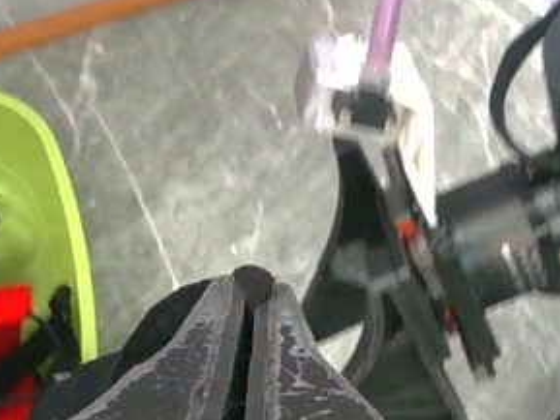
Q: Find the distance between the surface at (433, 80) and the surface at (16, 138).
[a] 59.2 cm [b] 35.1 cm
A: b
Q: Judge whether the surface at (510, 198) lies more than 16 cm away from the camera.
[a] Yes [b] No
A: a
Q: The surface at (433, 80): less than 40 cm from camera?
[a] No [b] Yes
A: a
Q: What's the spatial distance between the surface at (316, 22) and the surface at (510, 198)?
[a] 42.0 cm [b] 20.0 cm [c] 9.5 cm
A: a
